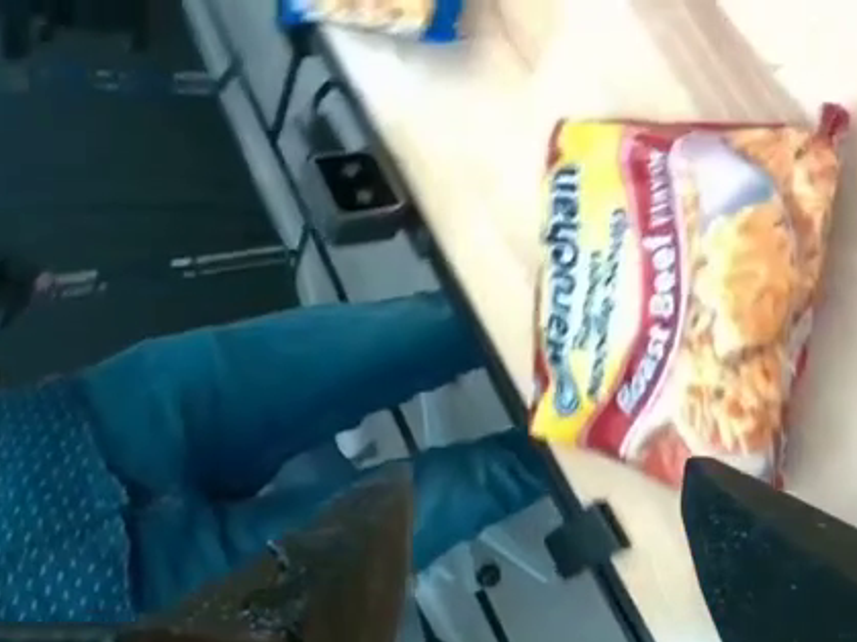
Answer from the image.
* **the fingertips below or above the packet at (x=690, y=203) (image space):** Below.
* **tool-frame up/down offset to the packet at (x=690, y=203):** Up 0.034 m.
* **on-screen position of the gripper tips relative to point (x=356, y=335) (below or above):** Below.
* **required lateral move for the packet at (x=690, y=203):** Right.
